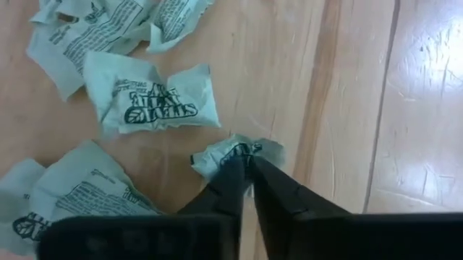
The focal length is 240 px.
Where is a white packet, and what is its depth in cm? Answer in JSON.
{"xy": [177, 13], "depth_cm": 9.8}
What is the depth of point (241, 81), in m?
0.11
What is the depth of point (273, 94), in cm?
11.6
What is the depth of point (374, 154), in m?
0.13
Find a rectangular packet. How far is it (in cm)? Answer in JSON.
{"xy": [140, 103], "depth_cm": 8.9}
